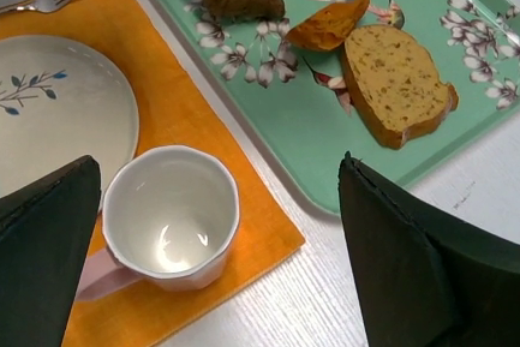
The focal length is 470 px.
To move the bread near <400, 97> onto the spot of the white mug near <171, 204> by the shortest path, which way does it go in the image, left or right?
left
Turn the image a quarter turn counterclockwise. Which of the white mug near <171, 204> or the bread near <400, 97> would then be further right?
the white mug
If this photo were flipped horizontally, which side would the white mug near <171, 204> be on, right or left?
right
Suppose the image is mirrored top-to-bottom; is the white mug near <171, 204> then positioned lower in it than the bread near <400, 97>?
no
